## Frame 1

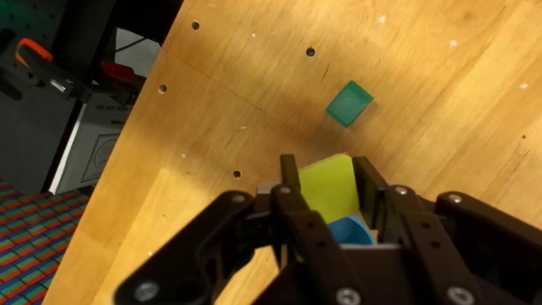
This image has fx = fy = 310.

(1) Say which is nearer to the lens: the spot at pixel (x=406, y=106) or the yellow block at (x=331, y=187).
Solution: yellow block at (x=331, y=187)
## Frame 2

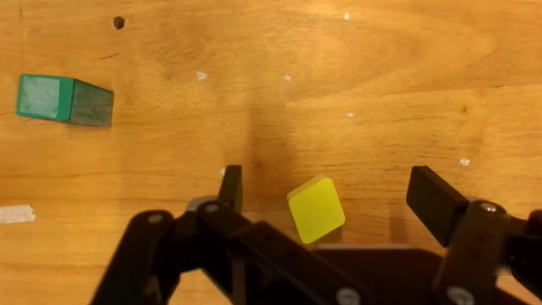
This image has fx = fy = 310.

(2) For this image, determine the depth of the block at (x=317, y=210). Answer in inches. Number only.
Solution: 7.6
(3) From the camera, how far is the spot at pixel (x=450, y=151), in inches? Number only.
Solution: 8.2
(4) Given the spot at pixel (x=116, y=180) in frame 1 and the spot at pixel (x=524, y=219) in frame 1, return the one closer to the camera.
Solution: spot at pixel (x=524, y=219) in frame 1
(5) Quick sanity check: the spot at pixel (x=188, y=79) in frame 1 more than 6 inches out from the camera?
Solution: Yes.
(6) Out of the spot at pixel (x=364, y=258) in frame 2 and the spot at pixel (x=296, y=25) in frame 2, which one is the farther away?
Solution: spot at pixel (x=296, y=25) in frame 2
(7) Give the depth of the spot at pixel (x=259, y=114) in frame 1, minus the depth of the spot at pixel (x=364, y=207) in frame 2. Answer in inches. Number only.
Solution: 5.4
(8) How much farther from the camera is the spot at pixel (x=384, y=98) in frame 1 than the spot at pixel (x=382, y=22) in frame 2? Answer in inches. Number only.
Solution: 4.2
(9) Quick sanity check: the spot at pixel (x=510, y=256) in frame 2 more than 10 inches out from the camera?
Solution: No.
